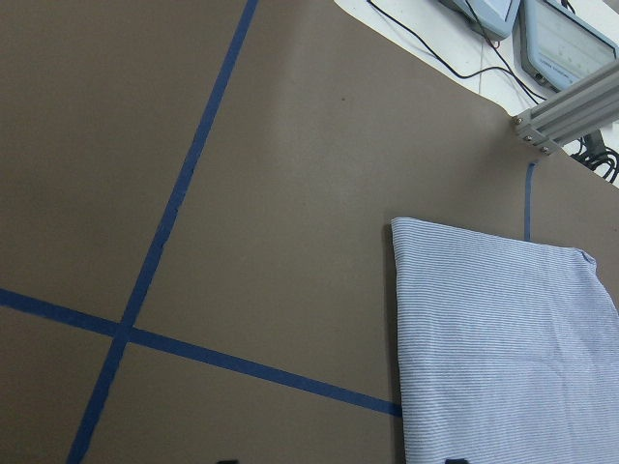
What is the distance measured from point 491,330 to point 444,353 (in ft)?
0.242

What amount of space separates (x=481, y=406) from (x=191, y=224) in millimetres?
317

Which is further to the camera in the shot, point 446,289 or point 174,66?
point 446,289

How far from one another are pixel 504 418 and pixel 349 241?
0.757 feet

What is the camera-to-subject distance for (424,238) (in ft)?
1.513

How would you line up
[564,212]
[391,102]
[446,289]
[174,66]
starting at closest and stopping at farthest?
[174,66] < [446,289] < [391,102] < [564,212]

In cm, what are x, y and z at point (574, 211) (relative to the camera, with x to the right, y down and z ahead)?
(35.9, -3.2, 60.8)

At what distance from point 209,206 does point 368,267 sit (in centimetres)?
15.6

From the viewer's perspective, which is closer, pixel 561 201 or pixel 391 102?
pixel 391 102

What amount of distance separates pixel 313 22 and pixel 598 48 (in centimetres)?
78.6

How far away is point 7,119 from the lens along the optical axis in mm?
312

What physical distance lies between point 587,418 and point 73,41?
0.622 m

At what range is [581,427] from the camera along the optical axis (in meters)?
0.483

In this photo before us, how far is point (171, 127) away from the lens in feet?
1.207

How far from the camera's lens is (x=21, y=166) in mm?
308

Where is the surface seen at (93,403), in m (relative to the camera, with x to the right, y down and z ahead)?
(-0.139, 0.109, 0.288)

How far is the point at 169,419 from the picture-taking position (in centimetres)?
30.6

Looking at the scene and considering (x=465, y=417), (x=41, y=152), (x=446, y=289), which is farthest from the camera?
(x=446, y=289)

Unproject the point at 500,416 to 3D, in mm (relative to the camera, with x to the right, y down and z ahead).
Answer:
(184, 176, 434)

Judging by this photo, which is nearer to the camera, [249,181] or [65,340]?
[65,340]

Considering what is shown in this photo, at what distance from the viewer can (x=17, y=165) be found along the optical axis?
1.006 feet

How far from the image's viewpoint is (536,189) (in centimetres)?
58.0

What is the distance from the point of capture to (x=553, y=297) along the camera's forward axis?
0.528 metres
